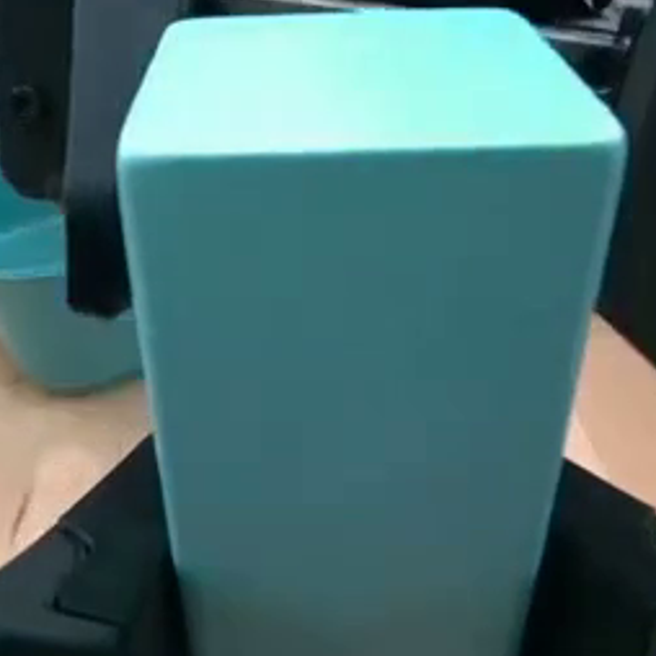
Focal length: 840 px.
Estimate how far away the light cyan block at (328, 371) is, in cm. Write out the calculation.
True size ≈ 3.1 cm
Edge pixels: (145, 371), (577, 371)
Apparent size = 577 - 145 = 432 px
Depth = focal length * true size / apparent size = 840 * 3.1 / 432 = 6.0 cm
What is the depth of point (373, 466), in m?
0.064
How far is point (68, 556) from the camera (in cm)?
6.6
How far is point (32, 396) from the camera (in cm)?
40.3
